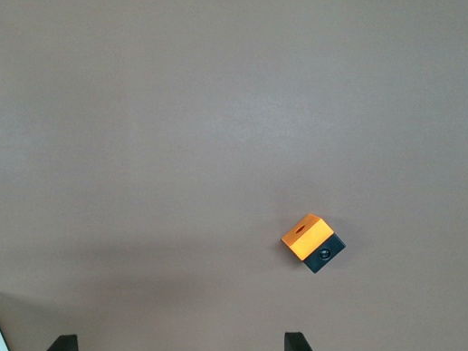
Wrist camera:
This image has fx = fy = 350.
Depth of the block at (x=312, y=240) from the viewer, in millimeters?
576 millimeters.

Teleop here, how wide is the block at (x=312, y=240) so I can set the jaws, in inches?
3.4 inches.

